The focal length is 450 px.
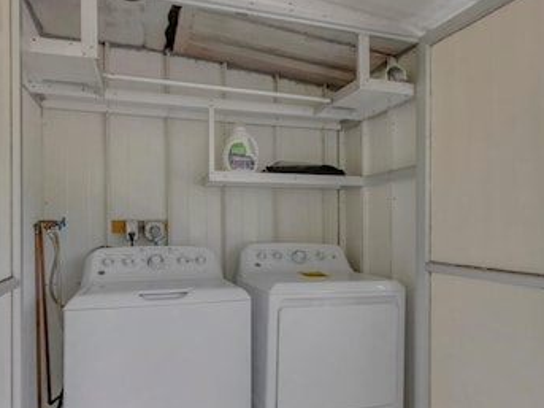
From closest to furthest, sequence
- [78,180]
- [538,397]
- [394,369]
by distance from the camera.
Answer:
[538,397] → [394,369] → [78,180]

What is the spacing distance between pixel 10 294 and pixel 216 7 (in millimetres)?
1402

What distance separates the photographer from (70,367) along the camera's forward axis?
1732 mm

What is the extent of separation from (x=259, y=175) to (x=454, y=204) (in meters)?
0.99

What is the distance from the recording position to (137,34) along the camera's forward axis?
2509mm

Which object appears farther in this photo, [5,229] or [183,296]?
[183,296]

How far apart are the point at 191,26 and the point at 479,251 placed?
1.77m

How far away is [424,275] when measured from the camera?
6.86ft

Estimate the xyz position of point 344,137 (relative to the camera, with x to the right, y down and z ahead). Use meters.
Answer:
(0.50, -0.44, 2.99)

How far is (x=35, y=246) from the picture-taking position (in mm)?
2280

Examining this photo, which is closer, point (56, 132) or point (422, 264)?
point (422, 264)

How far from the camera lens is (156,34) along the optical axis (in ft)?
8.18

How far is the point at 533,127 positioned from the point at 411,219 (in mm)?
885

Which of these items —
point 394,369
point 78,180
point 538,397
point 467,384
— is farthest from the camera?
point 78,180

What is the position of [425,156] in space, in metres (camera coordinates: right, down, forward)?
(0.74, -0.22, 2.10)

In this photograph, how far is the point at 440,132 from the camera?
79.8 inches

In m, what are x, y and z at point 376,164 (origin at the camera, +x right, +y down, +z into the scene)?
(0.64, -0.23, 2.66)

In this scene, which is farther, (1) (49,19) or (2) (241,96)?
(2) (241,96)

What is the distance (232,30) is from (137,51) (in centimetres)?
63

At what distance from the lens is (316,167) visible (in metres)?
2.58

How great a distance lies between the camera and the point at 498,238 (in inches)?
65.7

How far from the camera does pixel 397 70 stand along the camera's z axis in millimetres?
2276

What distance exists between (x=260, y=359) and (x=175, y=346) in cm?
42
